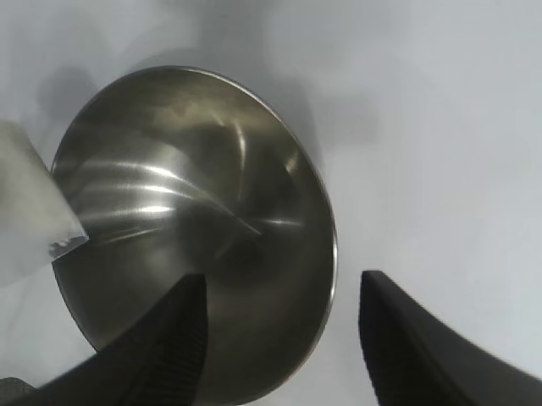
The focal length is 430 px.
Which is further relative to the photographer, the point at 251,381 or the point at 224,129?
the point at 224,129

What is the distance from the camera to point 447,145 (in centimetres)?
28.7

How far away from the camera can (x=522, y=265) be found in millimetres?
275

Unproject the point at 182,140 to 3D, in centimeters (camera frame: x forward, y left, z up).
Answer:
(32.7, 6.9, 3.9)

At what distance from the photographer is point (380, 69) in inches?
11.80

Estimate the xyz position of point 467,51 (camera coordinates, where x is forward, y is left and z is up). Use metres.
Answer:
(0.283, -0.125, 0.092)

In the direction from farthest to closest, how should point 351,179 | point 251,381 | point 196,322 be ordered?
point 351,179 → point 251,381 → point 196,322

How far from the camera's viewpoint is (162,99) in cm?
27.9

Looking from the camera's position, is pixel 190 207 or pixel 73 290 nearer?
pixel 73 290

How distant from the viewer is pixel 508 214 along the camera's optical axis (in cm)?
27.7

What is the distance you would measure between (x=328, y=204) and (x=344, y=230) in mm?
89

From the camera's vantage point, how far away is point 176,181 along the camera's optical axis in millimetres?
343

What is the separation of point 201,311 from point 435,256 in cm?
21.8

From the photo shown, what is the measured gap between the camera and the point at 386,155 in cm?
29.9

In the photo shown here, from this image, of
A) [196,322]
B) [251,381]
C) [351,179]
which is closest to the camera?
[196,322]

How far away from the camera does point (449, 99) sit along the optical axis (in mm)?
286

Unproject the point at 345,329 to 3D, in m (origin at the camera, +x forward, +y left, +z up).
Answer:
(0.310, -0.051, -0.097)

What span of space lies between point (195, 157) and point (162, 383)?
0.874 feet

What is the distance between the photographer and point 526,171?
0.273 metres

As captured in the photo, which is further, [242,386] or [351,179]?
[351,179]

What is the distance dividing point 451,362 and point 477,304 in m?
0.236

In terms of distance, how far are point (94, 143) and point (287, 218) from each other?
0.139m

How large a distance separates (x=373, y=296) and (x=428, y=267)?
0.206 meters
